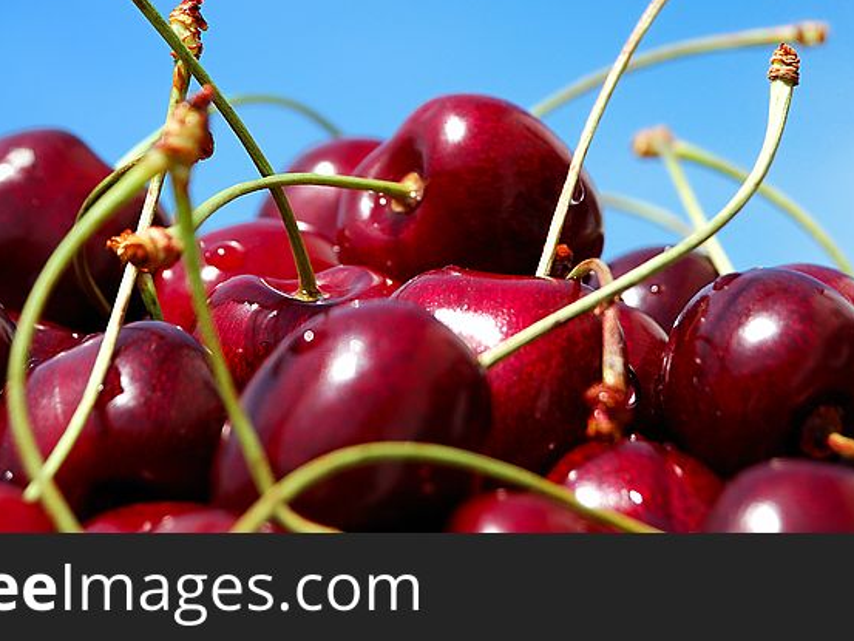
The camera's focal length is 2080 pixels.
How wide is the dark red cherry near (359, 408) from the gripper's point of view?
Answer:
Approximately 0.9in.
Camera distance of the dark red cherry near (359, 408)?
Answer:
Approximately 6.2in.
